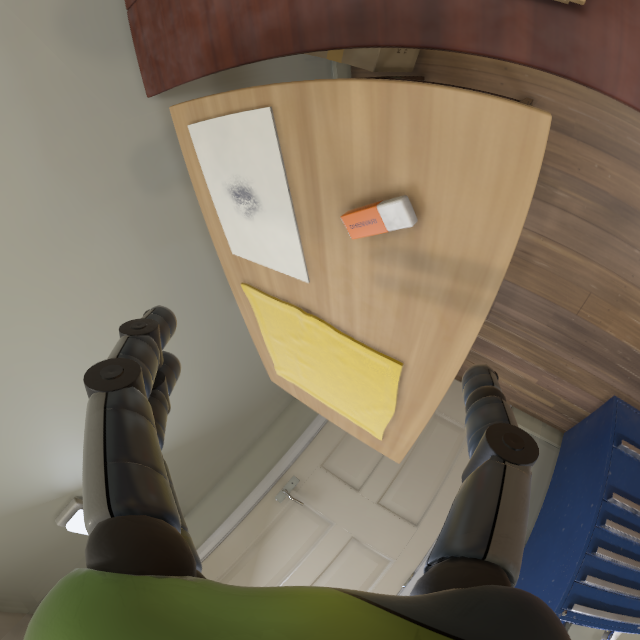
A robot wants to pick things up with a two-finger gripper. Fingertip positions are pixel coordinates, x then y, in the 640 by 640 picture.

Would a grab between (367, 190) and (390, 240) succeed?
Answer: Yes

